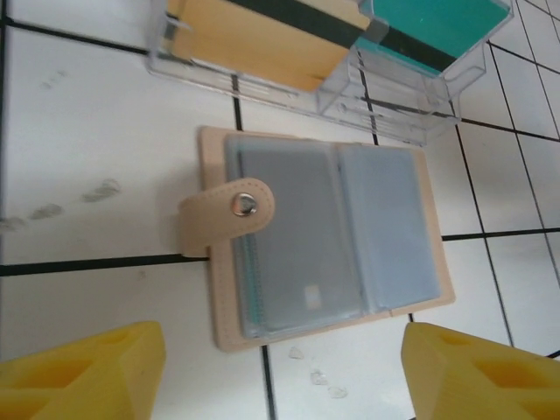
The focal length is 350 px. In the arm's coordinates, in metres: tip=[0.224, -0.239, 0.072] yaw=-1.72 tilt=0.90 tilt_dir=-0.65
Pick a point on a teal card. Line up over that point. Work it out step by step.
Teal card: pixel (438, 22)
Where the gripper would land: (204, 331)
Gap right in the image ≈ 0.109 m
Gap up in the image ≈ 0.169 m
Image right, in the arm's axes = (cos(yaw), sin(yaw)) = (cos(-1.72), sin(-1.72)) = (-0.149, -0.989)
Image up, in the arm's axes = (-sin(yaw), cos(yaw)) = (0.989, -0.149)
Move = gap right · image right + gap up · image up = 0.109 · (-0.149, -0.989) + 0.169 · (0.989, -0.149) = (0.151, -0.133) m
New position = tip + move = (0.224, -0.239) + (0.151, -0.133) = (0.375, -0.372) m
Length of the move = √(0.151² + (-0.133)²) = 0.201 m
Lined up before moving (within 0.02 m)? 0.201 ≥ 0.02, so no
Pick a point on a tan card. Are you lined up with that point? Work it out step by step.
Tan card: pixel (262, 35)
Where the gripper would land: (204, 331)
Gap right in the image ≈ 0.010 m
Gap up in the image ≈ 0.137 m
Image right, in the arm's axes = (cos(yaw), sin(yaw)) = (cos(-1.72), sin(-1.72)) = (-0.149, -0.989)
Image up, in the arm's axes = (-sin(yaw), cos(yaw)) = (0.989, -0.149)
Move = gap right · image right + gap up · image up = 0.010 · (-0.149, -0.989) + 0.137 · (0.989, -0.149) = (0.134, -0.030) m
New position = tip + move = (0.224, -0.239) + (0.134, -0.030) = (0.358, -0.269) m
Length of the move = √(0.134² + (-0.030)²) = 0.137 m
Lined up (within 0.02 m)? 0.137 ≥ 0.02, so no
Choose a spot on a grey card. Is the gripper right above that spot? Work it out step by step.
Grey card: pixel (293, 262)
Where the gripper would land: (204, 331)
Gap right in the image ≈ 0.041 m
Gap up in the image ≈ 0.031 m
Image right, in the arm's axes = (cos(yaw), sin(yaw)) = (cos(-1.72), sin(-1.72)) = (-0.149, -0.989)
Image up, in the arm's axes = (-sin(yaw), cos(yaw)) = (0.989, -0.149)
Move = gap right · image right + gap up · image up = 0.041 · (-0.149, -0.989) + 0.031 · (0.989, -0.149) = (0.025, -0.045) m
New position = tip + move = (0.224, -0.239) + (0.025, -0.045) = (0.249, -0.284) m
Length of the move = √(0.025² + (-0.045)²) = 0.051 m
Lined up (within 0.02 m)? 0.051 ≥ 0.02, so no
